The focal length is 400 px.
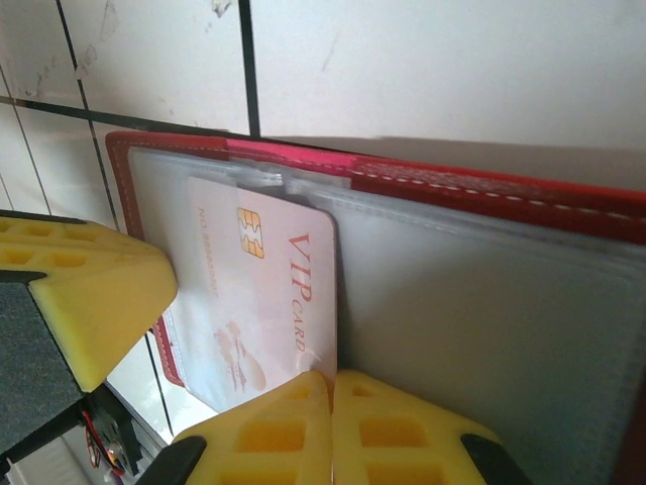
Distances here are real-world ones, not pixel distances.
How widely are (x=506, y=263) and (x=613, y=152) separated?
20 millimetres

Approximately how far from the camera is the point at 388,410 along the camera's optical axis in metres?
0.07

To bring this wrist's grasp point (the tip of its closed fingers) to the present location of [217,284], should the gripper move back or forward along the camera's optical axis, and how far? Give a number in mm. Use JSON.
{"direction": "forward", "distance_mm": 24}

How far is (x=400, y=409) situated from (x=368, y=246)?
0.03 meters

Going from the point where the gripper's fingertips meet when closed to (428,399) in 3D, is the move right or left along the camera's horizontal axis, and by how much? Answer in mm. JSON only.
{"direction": "right", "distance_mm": 20}

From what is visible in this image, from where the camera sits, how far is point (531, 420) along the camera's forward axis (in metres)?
0.07

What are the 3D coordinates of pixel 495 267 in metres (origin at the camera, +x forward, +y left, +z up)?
(0.063, -0.027, -0.003)

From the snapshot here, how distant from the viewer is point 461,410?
0.253 ft

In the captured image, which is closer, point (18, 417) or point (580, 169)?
point (580, 169)

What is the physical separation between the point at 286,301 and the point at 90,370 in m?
0.06

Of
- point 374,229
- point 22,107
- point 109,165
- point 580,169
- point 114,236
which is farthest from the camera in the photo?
point 22,107

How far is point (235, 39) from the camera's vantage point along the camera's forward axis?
0.290 ft

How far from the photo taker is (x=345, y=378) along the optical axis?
84 mm

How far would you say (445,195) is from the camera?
0.07m

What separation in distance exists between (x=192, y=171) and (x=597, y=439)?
0.10 metres

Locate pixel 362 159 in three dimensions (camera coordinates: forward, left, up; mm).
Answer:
(74, -7, 16)

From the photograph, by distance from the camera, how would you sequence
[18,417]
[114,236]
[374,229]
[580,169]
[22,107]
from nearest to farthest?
[580,169] → [374,229] → [18,417] → [114,236] → [22,107]

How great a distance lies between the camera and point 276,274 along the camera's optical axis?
95 mm

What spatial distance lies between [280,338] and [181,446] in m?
0.04

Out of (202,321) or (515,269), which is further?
(202,321)

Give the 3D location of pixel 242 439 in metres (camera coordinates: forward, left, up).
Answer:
(0.067, 0.014, -0.033)

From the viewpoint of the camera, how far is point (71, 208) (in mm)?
211

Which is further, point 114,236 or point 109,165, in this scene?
point 109,165

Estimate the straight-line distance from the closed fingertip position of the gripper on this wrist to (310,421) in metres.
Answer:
0.03

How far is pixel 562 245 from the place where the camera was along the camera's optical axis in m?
0.06

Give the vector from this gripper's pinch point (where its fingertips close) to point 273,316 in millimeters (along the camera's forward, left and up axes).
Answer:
(9, 15, 17)
